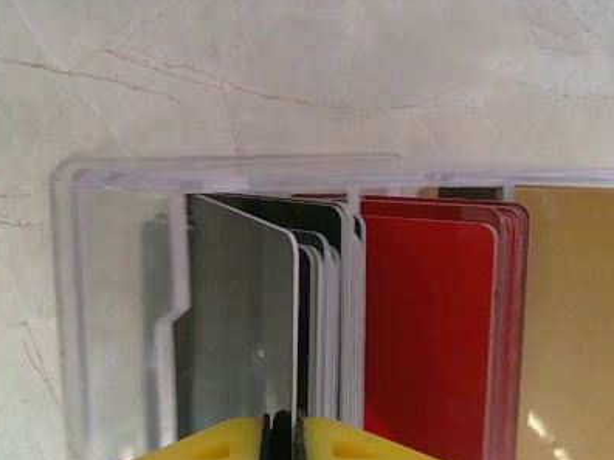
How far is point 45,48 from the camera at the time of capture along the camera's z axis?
13.5 cm

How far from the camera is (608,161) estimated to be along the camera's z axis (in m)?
0.222

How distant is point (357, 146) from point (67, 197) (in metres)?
0.080

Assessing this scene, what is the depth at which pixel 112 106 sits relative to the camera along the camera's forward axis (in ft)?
0.469

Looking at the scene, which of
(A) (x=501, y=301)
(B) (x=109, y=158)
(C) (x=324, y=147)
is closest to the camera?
(A) (x=501, y=301)

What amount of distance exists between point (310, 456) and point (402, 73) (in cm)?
12.9

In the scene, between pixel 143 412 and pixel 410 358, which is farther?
pixel 143 412

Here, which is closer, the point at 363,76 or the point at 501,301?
the point at 501,301

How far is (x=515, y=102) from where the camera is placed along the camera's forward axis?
0.198 meters

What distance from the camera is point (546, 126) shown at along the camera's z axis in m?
0.206

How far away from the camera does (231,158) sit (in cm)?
15.8

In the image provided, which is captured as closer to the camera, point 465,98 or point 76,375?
point 76,375

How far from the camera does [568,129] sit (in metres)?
0.211

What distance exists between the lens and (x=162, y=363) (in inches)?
6.05

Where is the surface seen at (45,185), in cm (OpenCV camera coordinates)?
(-6.1, -1.0, 13.9)

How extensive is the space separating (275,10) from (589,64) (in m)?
0.117

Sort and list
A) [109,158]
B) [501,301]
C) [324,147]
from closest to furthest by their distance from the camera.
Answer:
[501,301] → [109,158] → [324,147]

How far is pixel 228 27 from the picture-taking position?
153 millimetres

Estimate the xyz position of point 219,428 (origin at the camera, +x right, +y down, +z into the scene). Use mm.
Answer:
(-12, 27, 84)

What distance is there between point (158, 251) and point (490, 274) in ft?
0.276

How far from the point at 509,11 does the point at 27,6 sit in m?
0.141

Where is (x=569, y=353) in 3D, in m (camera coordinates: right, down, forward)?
(0.049, 0.023, 0.116)

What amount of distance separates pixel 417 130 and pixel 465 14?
3.9 cm
